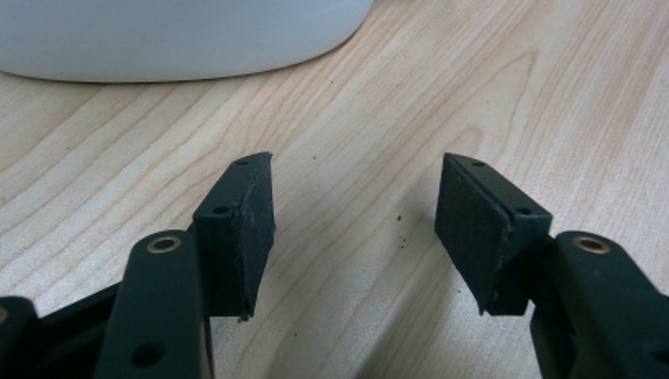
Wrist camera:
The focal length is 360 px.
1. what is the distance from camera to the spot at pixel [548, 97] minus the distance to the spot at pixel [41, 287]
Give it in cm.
About 3.5cm
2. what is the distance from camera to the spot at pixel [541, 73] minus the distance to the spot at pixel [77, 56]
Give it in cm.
About 2.0cm
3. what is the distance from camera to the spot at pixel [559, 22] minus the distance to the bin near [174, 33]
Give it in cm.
About 3.8cm
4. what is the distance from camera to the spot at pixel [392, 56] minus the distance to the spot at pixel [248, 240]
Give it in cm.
About 6.5cm
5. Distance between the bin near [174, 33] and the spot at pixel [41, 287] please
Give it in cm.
About 8.5cm
